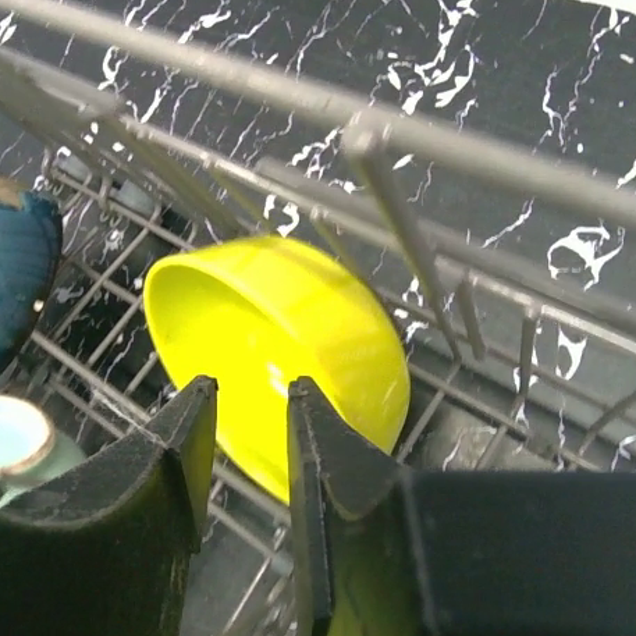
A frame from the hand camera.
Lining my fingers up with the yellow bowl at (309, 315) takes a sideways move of 1.7 centimeters to the right.
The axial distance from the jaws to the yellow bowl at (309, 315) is 3.4 centimeters.
